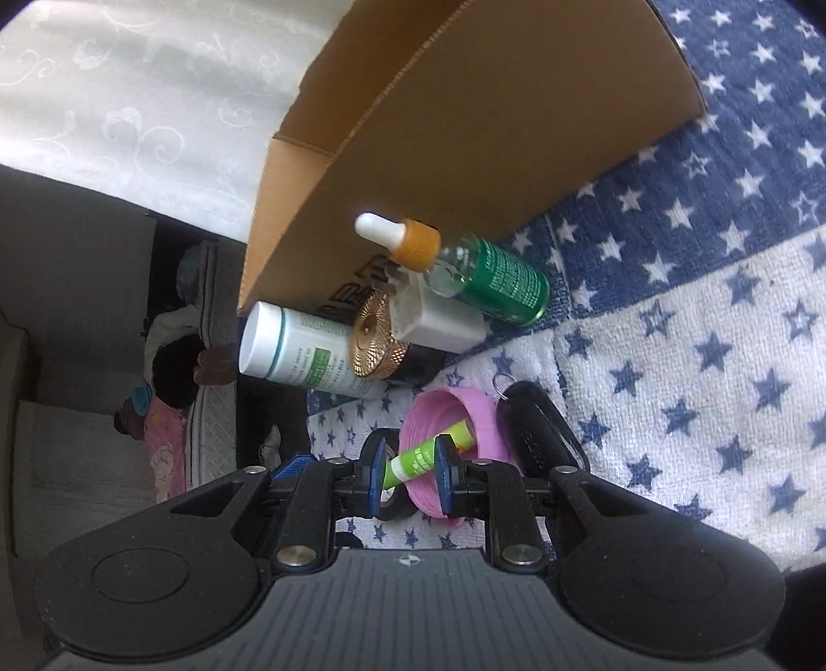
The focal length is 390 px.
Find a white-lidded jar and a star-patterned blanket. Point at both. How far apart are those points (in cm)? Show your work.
White-lidded jar: at (288, 346), depth ≈ 23.9 cm
Star-patterned blanket: at (678, 343), depth ≈ 12.1 cm
Gap across the image ≈ 18.0 cm
Depth gap = 23.9 - 12.1 = 11.8 cm
Straight-line distance = √(gap across the image² + depth gap²) = √(18.0² + 11.8²) = 21.5 cm
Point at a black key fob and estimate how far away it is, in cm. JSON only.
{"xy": [537, 434], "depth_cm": 15.6}
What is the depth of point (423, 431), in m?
0.233
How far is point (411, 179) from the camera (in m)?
0.160
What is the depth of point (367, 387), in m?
0.278
